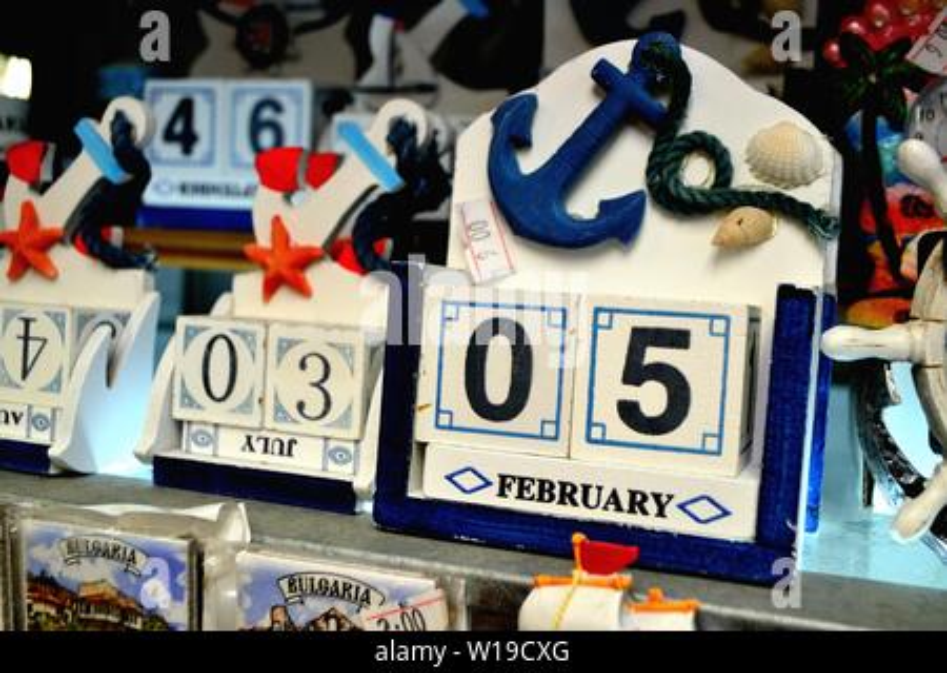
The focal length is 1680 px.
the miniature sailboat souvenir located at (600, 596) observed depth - 39cm
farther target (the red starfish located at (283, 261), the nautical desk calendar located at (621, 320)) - the red starfish
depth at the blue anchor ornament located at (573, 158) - 44cm
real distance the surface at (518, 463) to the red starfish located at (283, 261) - 11cm
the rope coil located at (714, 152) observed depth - 43cm
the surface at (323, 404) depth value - 47cm
